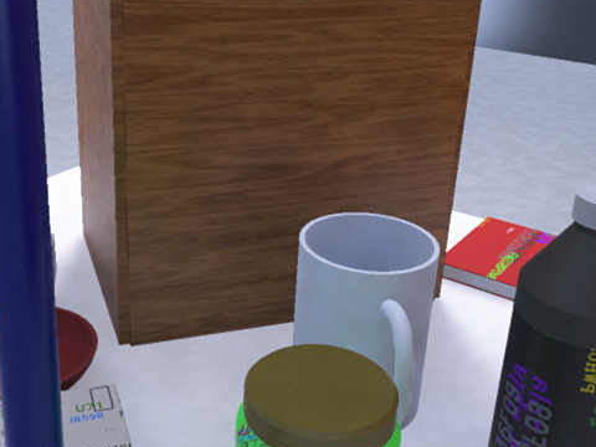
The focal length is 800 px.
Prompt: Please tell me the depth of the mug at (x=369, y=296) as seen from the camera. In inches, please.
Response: Approximately 17.6 inches.

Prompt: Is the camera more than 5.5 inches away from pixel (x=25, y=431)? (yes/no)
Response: Yes

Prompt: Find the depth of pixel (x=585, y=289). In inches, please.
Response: The camera is 15.9 inches from pixel (x=585, y=289).

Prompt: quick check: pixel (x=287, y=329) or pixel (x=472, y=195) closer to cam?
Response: pixel (x=287, y=329)

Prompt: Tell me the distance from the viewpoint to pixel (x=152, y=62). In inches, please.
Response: It's roughly 18.9 inches from the lens.

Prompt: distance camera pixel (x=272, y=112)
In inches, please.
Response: The camera is 20.6 inches from pixel (x=272, y=112).

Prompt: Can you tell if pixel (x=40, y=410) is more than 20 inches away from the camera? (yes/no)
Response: No

